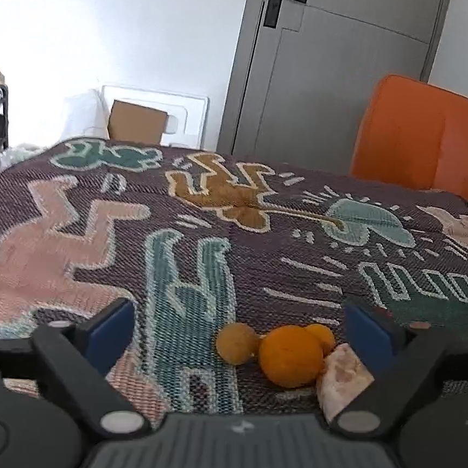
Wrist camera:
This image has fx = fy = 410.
> Seen from the camera, is the motion left or right when the hand shifts sideways from where the pale peeled segment is to where the yellowish round fruit located at (236, 342) is?
[a] right
[b] left
[b] left
> Panning which way, right or left, would bring the pale peeled segment through the centre of the view before it exits?
[a] left
[b] right
[b] right
> If this photo were printed and then turned round through a half circle, which side would the smaller orange fruit located at (321, 335) be on, right or left?
[a] right
[b] left
[b] left
> If this photo were flipped left-to-right, on which side would the patterned cloth located at (40, 236) appear, left or right?
[a] left
[b] right
[b] right
> Turn the picture a quarter turn clockwise: would the yellowish round fruit located at (236, 342) be above or below the smaller orange fruit located at (321, 335)?
[a] above
[b] below
[a] above
